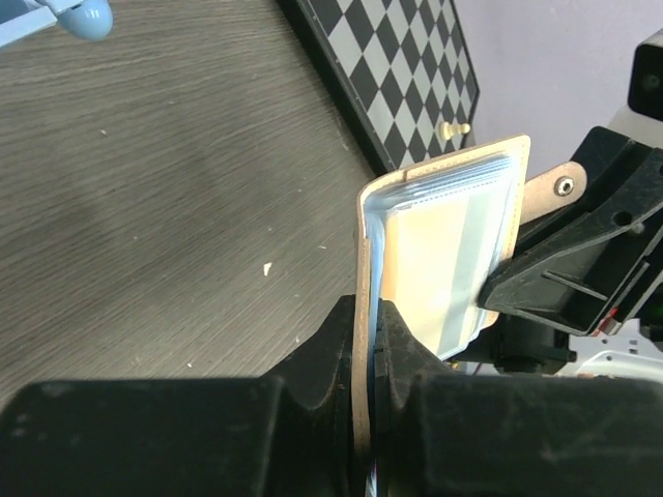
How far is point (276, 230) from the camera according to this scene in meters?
0.323

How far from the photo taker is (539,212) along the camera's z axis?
8.32 inches

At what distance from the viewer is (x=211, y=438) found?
0.035m

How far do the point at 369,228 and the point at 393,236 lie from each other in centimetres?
1.8

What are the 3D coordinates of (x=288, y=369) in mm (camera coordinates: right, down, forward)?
(-8, 23, 87)

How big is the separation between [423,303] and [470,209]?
41 millimetres

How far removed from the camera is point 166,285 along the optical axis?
0.825 ft

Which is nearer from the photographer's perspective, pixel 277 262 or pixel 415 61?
pixel 277 262

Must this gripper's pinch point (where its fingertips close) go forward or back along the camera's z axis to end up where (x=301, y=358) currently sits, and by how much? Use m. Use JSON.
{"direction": "back", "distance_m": 0.057}

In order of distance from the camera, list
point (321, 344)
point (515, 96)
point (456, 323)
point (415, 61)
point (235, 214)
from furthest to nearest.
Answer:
point (515, 96) → point (415, 61) → point (235, 214) → point (456, 323) → point (321, 344)

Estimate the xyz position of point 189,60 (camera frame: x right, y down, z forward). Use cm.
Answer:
(-8.2, -10.9, 26.6)

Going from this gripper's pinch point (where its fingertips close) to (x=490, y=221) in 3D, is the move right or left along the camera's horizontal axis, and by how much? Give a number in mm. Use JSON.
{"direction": "right", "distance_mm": 52}

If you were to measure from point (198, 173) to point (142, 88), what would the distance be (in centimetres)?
5.3

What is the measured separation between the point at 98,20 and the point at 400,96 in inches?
12.25

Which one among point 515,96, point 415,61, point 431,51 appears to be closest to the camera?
point 415,61

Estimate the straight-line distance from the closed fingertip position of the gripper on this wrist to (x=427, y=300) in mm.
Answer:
38

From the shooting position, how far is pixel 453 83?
56.8cm

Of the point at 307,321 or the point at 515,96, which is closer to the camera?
the point at 307,321

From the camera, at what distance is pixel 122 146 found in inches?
9.14

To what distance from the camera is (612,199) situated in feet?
0.670

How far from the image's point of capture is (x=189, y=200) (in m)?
0.264

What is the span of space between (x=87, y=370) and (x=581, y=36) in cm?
69.1

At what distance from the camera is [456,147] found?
1.872ft

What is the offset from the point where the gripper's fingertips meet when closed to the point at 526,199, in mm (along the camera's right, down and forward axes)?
(85, -43, 61)

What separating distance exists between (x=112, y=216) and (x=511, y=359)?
0.438m

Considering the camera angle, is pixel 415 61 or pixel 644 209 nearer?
pixel 644 209

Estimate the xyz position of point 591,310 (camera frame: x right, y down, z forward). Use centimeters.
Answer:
(13.5, 3.2, 22.1)
